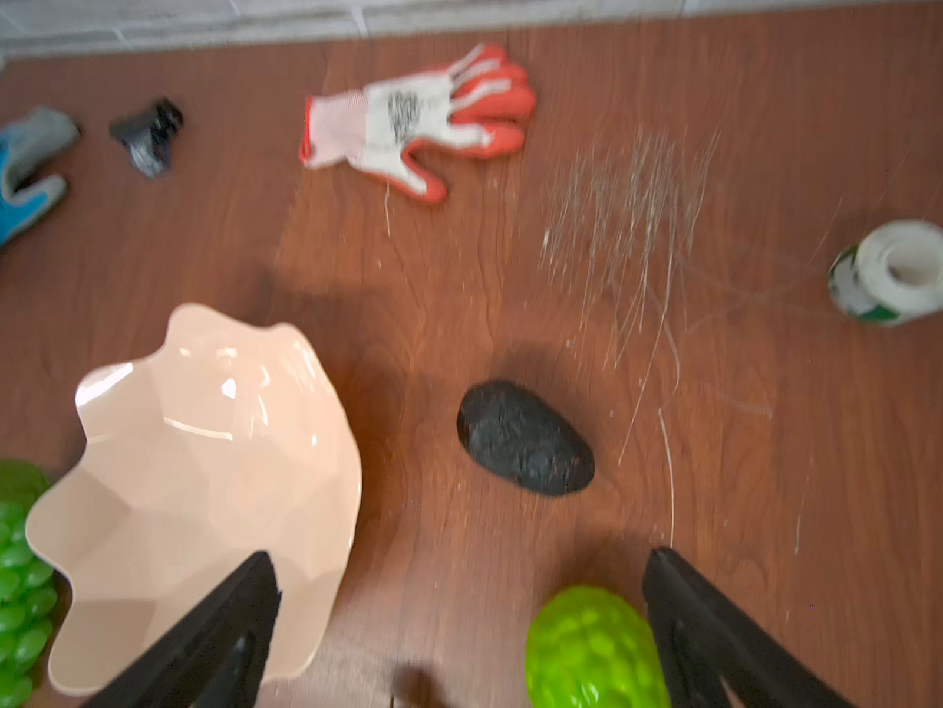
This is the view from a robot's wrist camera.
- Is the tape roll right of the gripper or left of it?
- right
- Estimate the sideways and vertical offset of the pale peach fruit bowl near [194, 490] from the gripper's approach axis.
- 22.7 cm to the left, then 15.5 cm down
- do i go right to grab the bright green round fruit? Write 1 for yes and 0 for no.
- 1
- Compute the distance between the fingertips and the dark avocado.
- 14.5 cm
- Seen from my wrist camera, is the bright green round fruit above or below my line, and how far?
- 12.4 cm down
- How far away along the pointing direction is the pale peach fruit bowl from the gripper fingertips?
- 17.9 cm
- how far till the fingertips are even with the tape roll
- 16.6 cm
